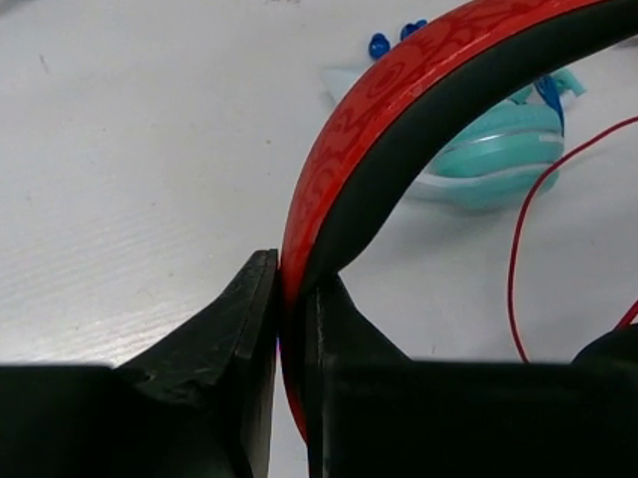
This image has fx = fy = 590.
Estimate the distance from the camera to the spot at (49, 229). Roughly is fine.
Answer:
About 15 inches
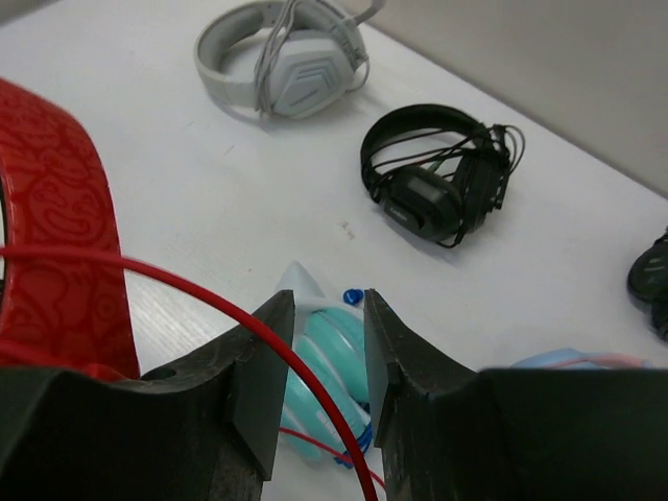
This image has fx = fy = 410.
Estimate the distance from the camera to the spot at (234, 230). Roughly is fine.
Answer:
About 17 inches
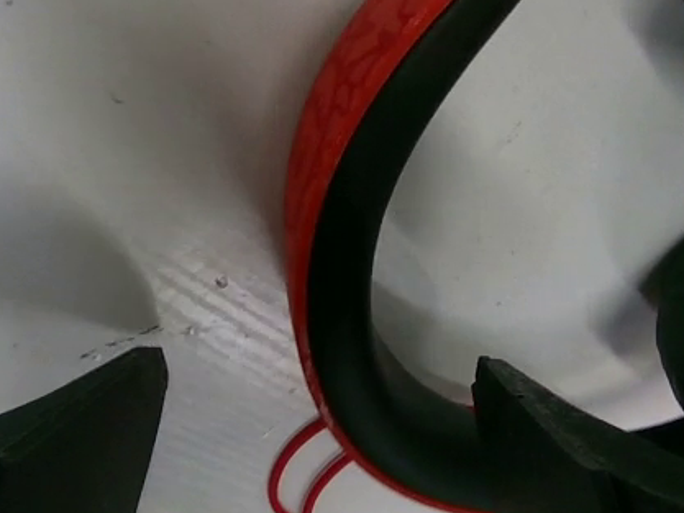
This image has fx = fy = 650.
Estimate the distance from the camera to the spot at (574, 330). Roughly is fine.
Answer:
About 8 inches
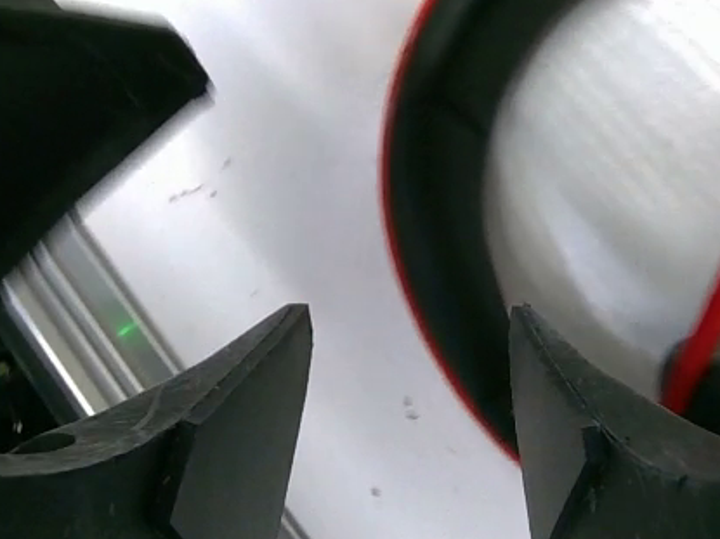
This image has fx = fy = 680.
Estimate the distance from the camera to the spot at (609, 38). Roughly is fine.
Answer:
About 7 inches
